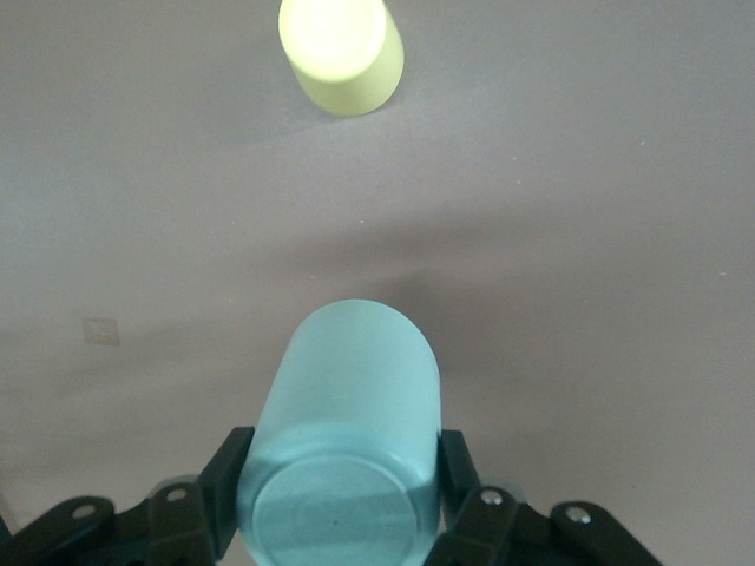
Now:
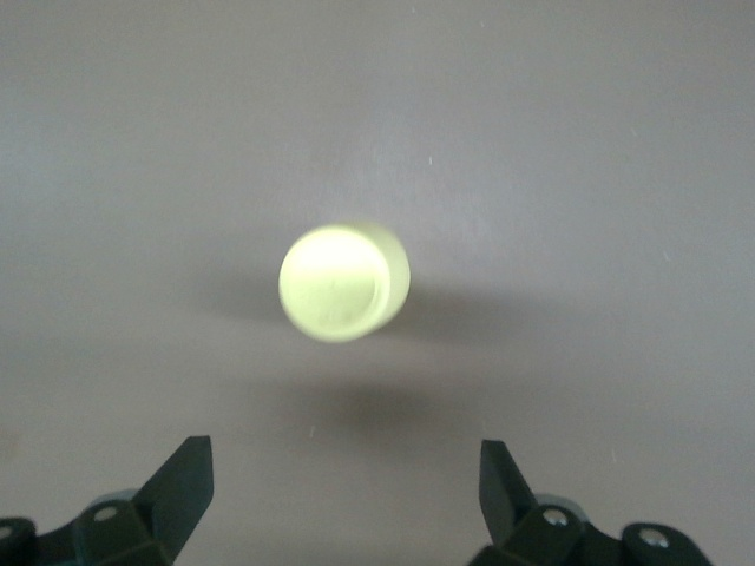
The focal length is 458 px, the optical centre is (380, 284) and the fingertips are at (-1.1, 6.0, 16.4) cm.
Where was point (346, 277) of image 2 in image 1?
[342, 9]
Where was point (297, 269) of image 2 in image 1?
[294, 12]
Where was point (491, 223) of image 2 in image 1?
out of view
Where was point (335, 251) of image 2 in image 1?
out of view
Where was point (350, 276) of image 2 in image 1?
[346, 8]
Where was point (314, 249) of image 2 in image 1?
out of view
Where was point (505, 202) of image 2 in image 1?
out of view
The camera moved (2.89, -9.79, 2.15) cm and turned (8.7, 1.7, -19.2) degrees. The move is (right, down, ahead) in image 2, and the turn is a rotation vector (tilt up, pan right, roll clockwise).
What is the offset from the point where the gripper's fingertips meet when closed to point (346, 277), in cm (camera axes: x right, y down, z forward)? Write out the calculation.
Match in image 1: (342, 9)
Lens distortion: small
Without the rotation = (342, 9) rotated by (-8.7, -1.7, 19.2) degrees = (407, 96)
Shift in y = 96 − 277 = -181 px
Pixels from centre = 96 − 284 = -188 px
Depth = (focal length × move down − pixels from centre × move ahead) ÷ shift = (458 × (-9.79) − (-188) × 2.15) ÷ (-181) = (-4483.82 − (-404.2)) ÷ (-181) = -4079.62 ÷ (-181) = 22.5 cm
Right of the camera = (x − centre x) × depth ÷ focal length = (346 − 380) × 22.5 ÷ 458 = -1.7 cm
Down from the camera = (y − centre y) × depth ÷ focal length = (277 − 284) × 22.5 ÷ 458 = -0.3 cm
Offset = (right, down, depth) − fingertips = (-1.7, -0.3, 22.5) − (-1.1, 6.0, 16.4) = (-0.6, -6.3, 6.1) cm
Between the fingers? no
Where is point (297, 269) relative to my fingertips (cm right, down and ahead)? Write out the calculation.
Match in image 1: (294, 12)
Lens distortion: small
Without the rotation = (294, 12) rotated by (-8.7, -1.7, 19.2) degrees = (364, 83)
Shift in y = 83 − 269 = -186 px
Pixels from centre = 83 − 284 = -201 px
Depth = (focal length × move down − pixels from centre × move ahead) ÷ shift = (458 × (-9.79) − (-201) × 2.15) ÷ (-186) = (-4483.82 − (-432.15)) ÷ (-186) = -4051.67 ÷ (-186) = 21.8 cm
Right of the camera = (x − centre x) × depth ÷ focal length = (297 − 380) × 21.8 ÷ 458 = -4.0 cm
Down from the camera = (y − centre y) × depth ÷ focal length = (269 − 284) × 21.8 ÷ 458 = -0.7 cm
Offset = (right, down, depth) − fingertips = (-4.0, -0.7, 21.8) − (-1.1, 6.0, 16.4) = (-2.9, -6.7, 5.4) cm
Between the fingers? no
